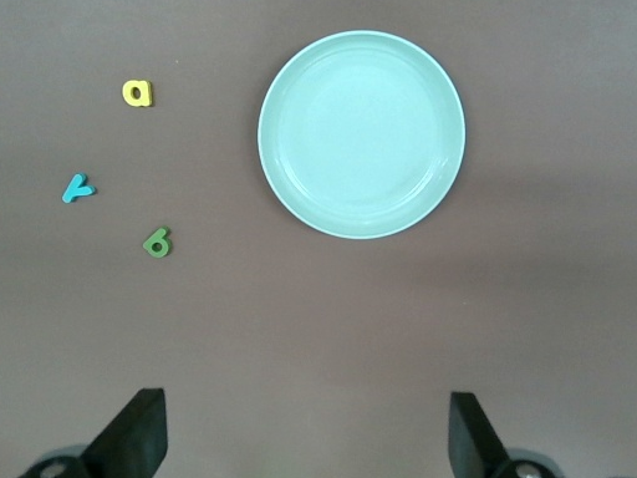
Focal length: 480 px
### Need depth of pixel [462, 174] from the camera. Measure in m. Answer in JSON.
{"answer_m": 0.487}

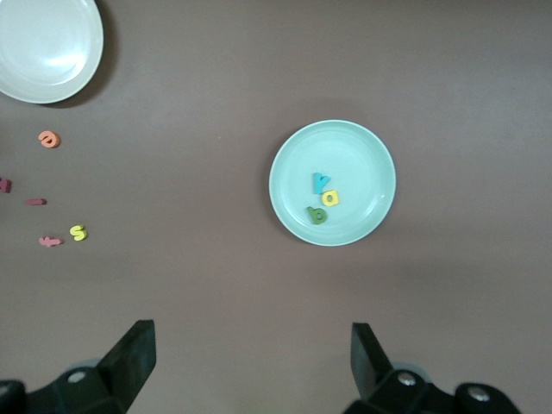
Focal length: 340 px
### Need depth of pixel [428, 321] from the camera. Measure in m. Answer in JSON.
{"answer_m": 0.591}

